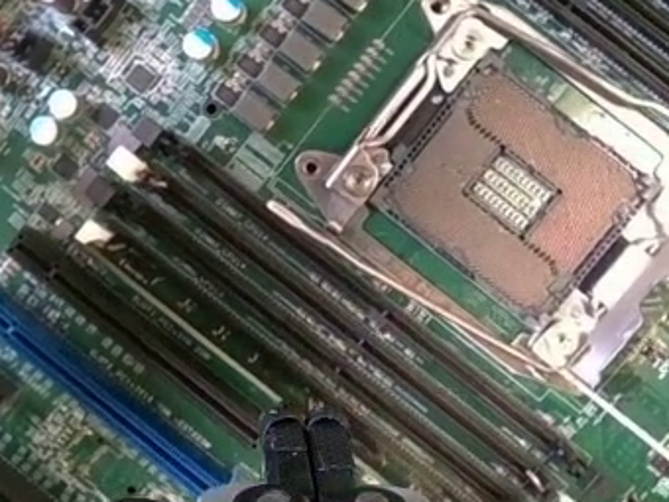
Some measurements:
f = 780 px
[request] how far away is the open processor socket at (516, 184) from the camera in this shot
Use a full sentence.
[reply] The open processor socket at (516, 184) is at a depth of 21.7 cm.
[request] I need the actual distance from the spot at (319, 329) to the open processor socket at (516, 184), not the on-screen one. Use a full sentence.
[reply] Between the spot at (319, 329) and the open processor socket at (516, 184), the distance is 6.7 cm.
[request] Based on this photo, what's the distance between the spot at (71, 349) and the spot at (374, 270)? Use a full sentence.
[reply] In the real scene, the spot at (71, 349) and the spot at (374, 270) are separated by 8.9 cm, point to point.
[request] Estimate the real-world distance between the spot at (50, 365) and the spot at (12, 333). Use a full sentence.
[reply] The 3D distance between the spot at (50, 365) and the spot at (12, 333) comes to 1.4 cm.
